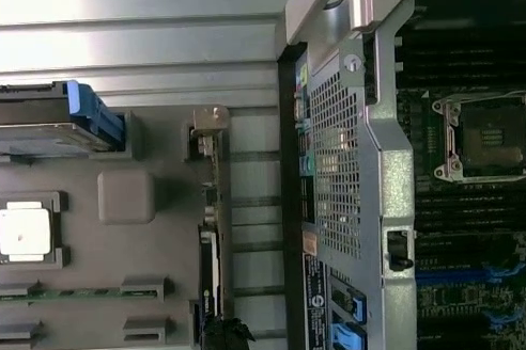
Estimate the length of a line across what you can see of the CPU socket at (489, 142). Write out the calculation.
Real span ~ 7.4 cm
Edges: (488, 93), (491, 181)
Span in the image = sqrt((491 - 488)**2 + (181 - 93)**2) = 88 px
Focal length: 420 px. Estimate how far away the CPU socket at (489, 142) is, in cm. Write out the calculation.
Distance from the camera = focal length * real span / span in the image = 420 * 7.4 / 88 = 35.3 cm
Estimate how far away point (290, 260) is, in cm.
35.8
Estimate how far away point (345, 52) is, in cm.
21.4
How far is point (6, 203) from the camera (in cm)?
34.8
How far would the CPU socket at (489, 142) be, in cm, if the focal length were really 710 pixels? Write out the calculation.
Distance from the camera = focal length * real span / span in the image = 710 * 7.4 / 88 = 59.7 cm
